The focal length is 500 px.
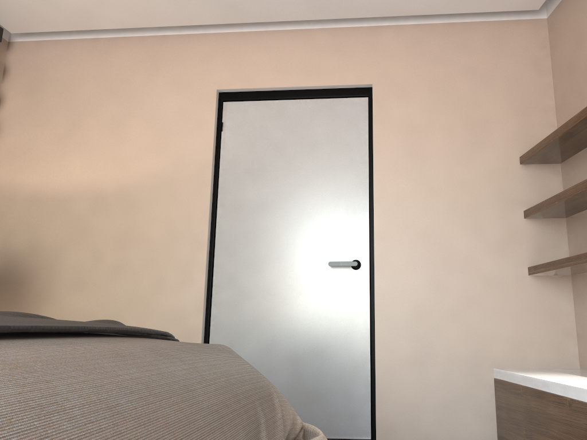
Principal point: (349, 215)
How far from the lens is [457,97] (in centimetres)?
310

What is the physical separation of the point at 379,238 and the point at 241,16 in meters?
1.63

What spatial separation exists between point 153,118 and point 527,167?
92.2 inches

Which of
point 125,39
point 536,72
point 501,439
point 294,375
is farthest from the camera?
point 125,39

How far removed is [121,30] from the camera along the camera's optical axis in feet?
11.1

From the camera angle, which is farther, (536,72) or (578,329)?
(536,72)

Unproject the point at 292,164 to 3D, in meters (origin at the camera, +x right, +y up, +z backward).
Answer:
(-0.35, 0.32, -3.14)

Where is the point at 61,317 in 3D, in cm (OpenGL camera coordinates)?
(-171, -61, -299)

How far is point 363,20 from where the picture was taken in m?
3.26

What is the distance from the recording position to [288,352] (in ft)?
9.52

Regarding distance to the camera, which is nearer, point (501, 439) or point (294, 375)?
point (501, 439)

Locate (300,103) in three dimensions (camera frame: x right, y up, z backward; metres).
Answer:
(-0.31, 0.71, -3.23)

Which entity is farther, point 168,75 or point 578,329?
point 168,75

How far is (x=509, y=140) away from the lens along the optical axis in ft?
9.89

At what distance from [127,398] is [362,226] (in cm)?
245

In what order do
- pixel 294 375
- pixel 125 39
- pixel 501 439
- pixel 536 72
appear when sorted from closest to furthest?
pixel 501 439, pixel 294 375, pixel 536 72, pixel 125 39

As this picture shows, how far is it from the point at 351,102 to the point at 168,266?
59.5 inches

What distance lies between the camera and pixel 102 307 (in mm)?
2987

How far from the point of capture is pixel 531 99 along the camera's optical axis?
3057 millimetres

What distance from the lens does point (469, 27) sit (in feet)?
10.5

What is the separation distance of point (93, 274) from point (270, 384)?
88.4 inches

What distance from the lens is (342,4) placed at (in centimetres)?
304

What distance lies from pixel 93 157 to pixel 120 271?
0.77 meters
